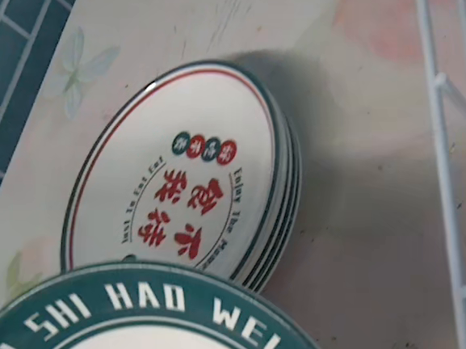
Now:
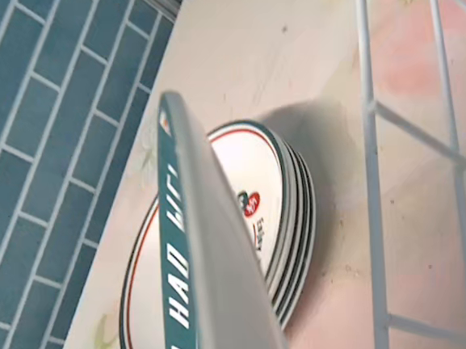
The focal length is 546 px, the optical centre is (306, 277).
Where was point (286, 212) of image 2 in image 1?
[277, 164]
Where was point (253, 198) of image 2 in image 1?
[228, 146]
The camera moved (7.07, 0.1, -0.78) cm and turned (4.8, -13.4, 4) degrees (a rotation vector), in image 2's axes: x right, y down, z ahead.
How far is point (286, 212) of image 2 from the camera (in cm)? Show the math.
Same point in image 1: (277, 164)
Lens distortion: small, but non-square pixels can throw off triangulation
Depth ≈ 34.2 cm
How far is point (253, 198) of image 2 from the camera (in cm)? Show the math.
Same point in image 1: (228, 146)
Lens distortion: small, but non-square pixels can throw off triangulation
Depth ≈ 39.9 cm
